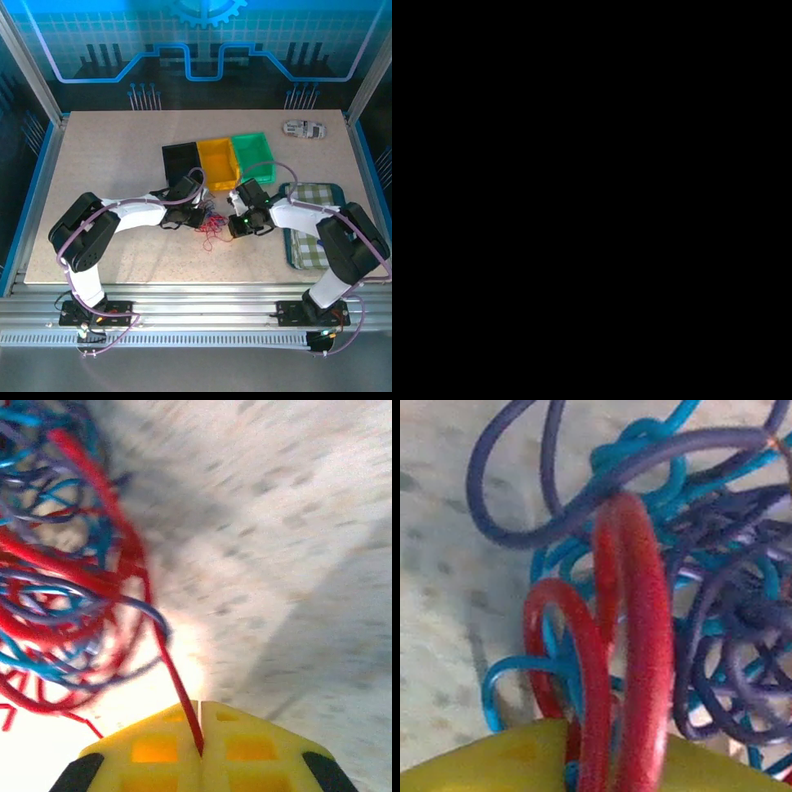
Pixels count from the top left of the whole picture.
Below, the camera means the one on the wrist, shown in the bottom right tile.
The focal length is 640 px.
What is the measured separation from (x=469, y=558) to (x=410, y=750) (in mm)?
30

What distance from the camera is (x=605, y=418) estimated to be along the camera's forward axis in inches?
3.93

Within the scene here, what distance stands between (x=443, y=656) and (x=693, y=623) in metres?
0.039

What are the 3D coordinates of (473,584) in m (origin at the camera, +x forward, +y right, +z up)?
(0.098, -0.019, 0.002)

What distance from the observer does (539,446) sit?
97 millimetres

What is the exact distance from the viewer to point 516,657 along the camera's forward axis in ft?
0.324

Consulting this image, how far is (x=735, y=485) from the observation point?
0.351 ft

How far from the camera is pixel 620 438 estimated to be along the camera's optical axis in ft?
0.330

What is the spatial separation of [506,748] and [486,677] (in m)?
0.020

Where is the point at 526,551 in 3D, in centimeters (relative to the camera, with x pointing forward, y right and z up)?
(9.9, -1.1, 0.7)

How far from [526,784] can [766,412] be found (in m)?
0.072

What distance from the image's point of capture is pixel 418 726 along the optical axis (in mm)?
98

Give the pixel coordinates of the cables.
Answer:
[787,620]

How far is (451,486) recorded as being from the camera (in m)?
0.095

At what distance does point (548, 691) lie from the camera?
96 mm
